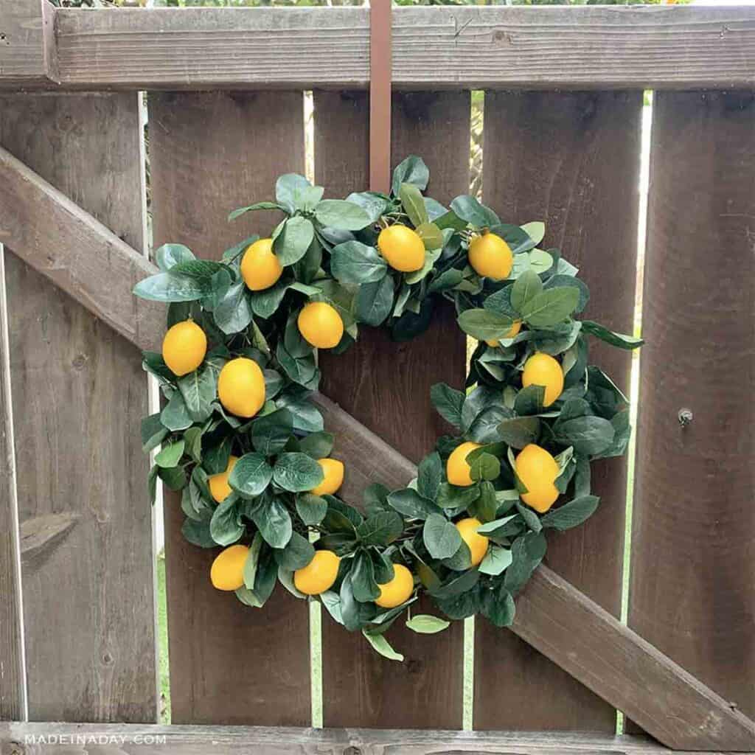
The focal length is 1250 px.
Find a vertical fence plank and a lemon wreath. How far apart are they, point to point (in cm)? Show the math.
Vertical fence plank: at (391, 409), depth: about 148.2 cm
Lemon wreath: at (289, 447), depth: about 137.1 cm
Gap across the image: about 12.0 cm
Depth gap = 148.2 - 137.1 = 11.1 cm
Distance = sqrt(gap across the image^2 + depth gap^2) = sqrt(12.0^2 + 11.1^2) = 16.3 cm
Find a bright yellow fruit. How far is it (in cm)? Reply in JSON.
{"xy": [537, 477], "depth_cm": 133.5}
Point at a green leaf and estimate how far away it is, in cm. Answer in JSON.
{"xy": [172, 287], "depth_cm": 133.2}
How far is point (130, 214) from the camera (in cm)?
147.1
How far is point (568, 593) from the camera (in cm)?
146.3
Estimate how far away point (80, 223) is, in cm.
143.4
